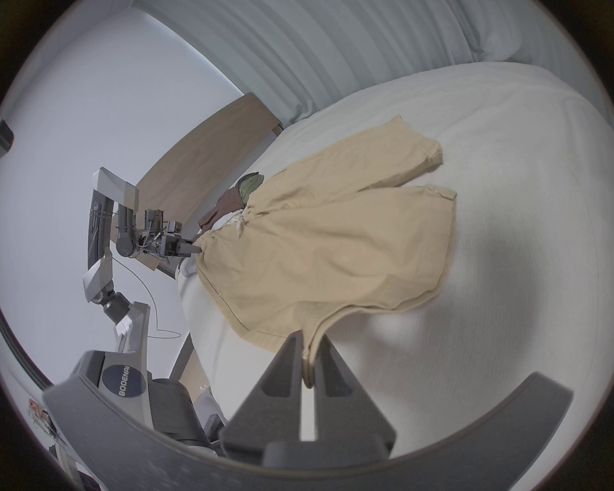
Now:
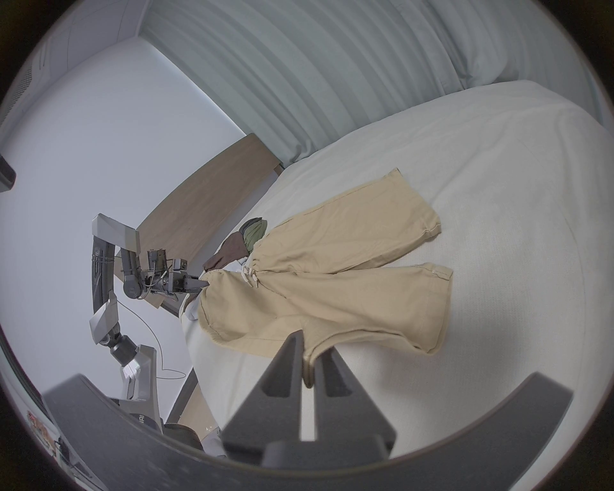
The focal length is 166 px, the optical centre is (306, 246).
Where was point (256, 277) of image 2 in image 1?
[250, 223]
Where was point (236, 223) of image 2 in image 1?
[232, 182]
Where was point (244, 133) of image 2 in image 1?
[242, 93]
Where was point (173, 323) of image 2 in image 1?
[169, 284]
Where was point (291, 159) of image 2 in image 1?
[291, 120]
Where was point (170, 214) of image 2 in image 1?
[165, 175]
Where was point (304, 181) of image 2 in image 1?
[304, 136]
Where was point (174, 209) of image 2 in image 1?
[169, 170]
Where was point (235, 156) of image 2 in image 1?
[232, 116]
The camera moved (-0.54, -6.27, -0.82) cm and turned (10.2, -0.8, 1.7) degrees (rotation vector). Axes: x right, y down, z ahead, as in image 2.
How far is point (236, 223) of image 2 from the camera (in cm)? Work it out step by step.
In image 1: (232, 182)
Lens distortion: small
With the camera's turn undone = (232, 182) rotated by (-10.2, 0.8, -1.7) degrees = (237, 216)
Shift in y = 216 - 223 = -7 px, too small to triangulate
Depth: about 114.9 cm
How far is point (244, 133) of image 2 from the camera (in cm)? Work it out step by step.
In image 1: (242, 93)
Lens distortion: too large to triangulate
Depth: about 128.2 cm
